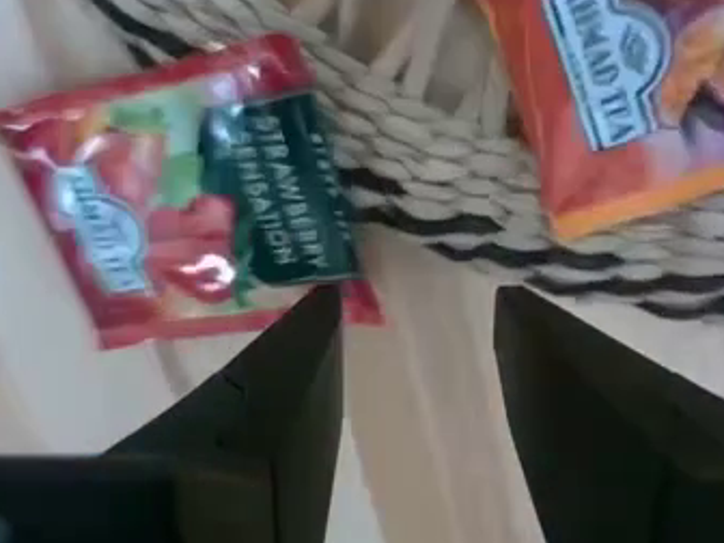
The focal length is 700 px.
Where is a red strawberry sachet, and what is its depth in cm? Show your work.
Position in the image: (171, 156)
Endpoints: (143, 73), (214, 333)
Size in pixels = sqrt((214 - 143)^2 + (333 - 73)^2) = 270 px
Actual size ≈ 6.3 cm
Depth = focal length * actual size / size in pixels = 700 * 6.3 / 270 = 16.3 cm
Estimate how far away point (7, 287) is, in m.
0.177
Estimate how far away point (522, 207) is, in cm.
14.0
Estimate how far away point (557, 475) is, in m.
0.081
